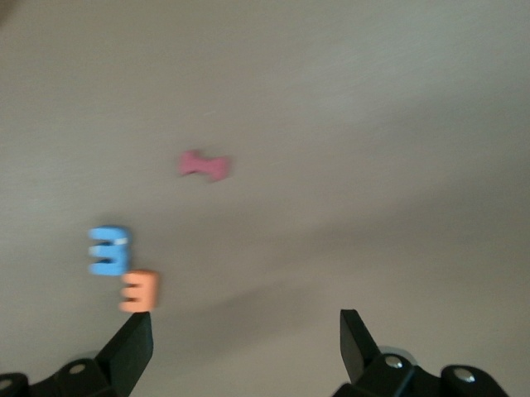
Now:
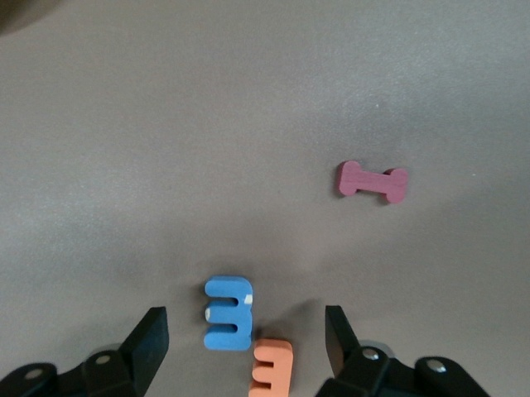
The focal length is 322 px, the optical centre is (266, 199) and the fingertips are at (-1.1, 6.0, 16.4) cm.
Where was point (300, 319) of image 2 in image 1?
[161, 257]
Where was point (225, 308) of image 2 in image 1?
[105, 247]
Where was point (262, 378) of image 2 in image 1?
[132, 295]
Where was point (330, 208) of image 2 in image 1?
[175, 183]
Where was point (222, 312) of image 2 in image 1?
[103, 249]
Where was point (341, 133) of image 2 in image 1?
[182, 132]
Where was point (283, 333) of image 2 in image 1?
[150, 266]
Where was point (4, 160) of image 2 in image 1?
out of view
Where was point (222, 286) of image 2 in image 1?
[102, 232]
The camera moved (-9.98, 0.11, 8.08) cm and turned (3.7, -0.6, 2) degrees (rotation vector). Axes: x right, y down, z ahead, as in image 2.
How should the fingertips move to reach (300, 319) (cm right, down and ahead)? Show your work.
Same point in image 1: (161, 257)
Lens distortion: small
With the camera's turn undone = (161, 257) rotated by (-3.7, 0.6, -2) degrees = (166, 282)
Shift in x = 166 − 300 = -134 px
Pixels from centre = 166 − 266 = -100 px
Depth = (focal length × move right − pixels from centre × move ahead) / shift = (322 × (-9.98) − (-100) × 8.08) / (-134) = (-3213.56 − (-808)) / (-134) = -2405.56 / (-134) = 18.0 cm
Right of the camera = (x − centre x) × depth / focal length = (300 − 266) × 18.0 / 322 = 1.9 cm
Down from the camera = (y − centre y) × depth / focal length = (319 − 199) × 18.0 / 322 = 6.7 cm
From the fingertips = (right, down, depth) − fingertips = (1.9, 6.7, 18.0) − (-1.1, 6.0, 16.4) = (3.0, 0.7, 1.6) cm
Between the fingers? maybe
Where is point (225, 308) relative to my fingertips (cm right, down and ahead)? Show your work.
Same point in image 1: (105, 247)
Lens distortion: small
With the camera's turn undone = (105, 247) rotated by (-3.7, 0.6, -2) degrees = (109, 274)
Shift in x = 109 − 225 = -116 px
Pixels from centre = 109 − 266 = -157 px
Depth = (focal length × move right − pixels from centre × move ahead) / shift = (322 × (-9.98) − (-157) × 8.08) / (-116) = (-3213.56 − (-1268.56)) / (-116) = -1945 / (-116) = 16.8 cm
Right of the camera = (x − centre x) × depth / focal length = (225 − 266) × 16.8 / 322 = -2.1 cm
Down from the camera = (y − centre y) × depth / focal length = (308 − 199) × 16.8 / 322 = 5.7 cm
From the fingertips = (right, down, depth) − fingertips = (-2.1, 5.7, 16.8) − (-1.1, 6.0, 16.4) = (-1.0, -0.3, 0.4) cm
Between the fingers? yes
